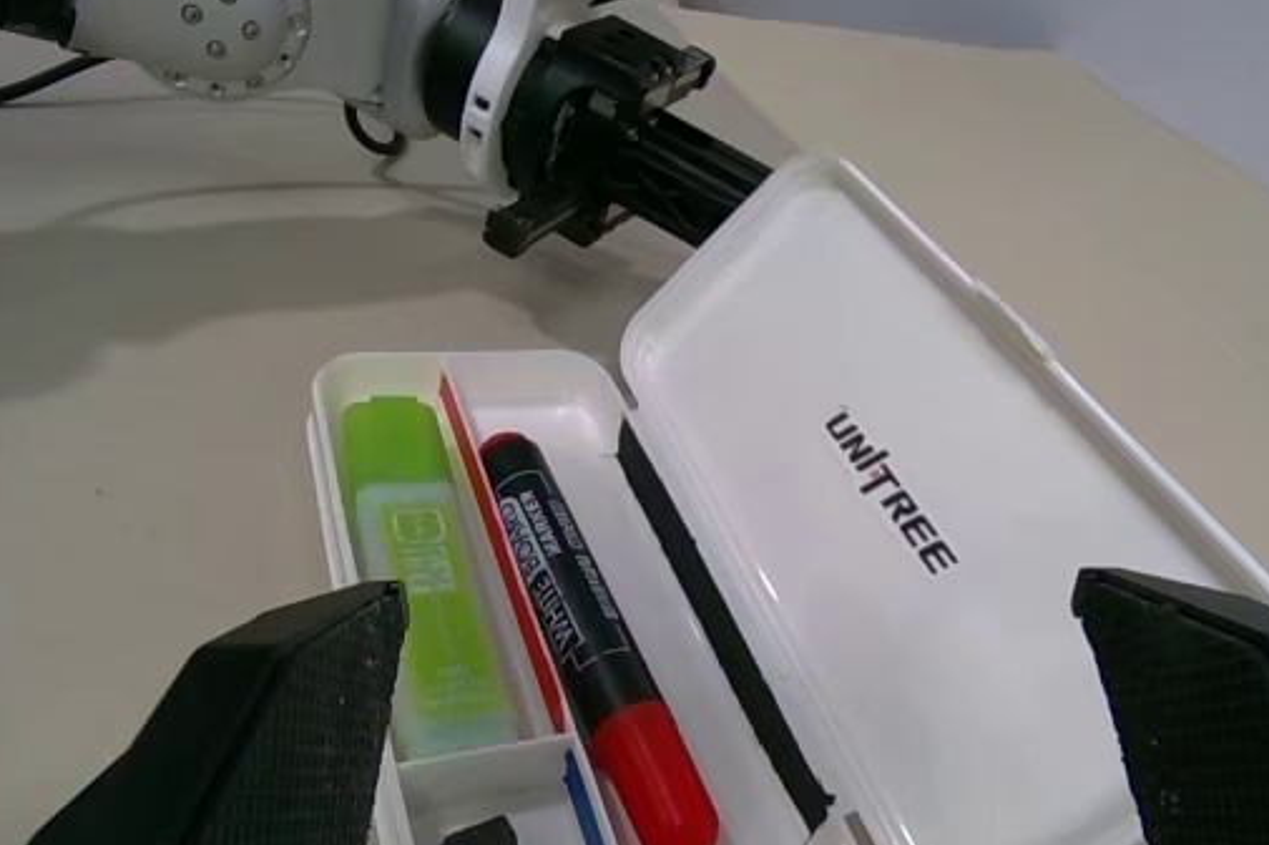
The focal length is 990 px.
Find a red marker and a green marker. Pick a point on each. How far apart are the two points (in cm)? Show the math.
Red marker: at (637, 745), depth ≈ 20.2 cm
Green marker: at (453, 705), depth ≈ 21.2 cm
Offset in the image plane ≈ 4.0 cm
Depth offset = 21.2 - 20.2 = 1.0 cm
Total distance = √(offset in the image plane² + depth offset²) = √(4.0² + 1.0²) = 4.1 cm
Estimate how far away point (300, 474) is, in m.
0.265
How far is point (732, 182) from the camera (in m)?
0.316
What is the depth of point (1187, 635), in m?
0.082
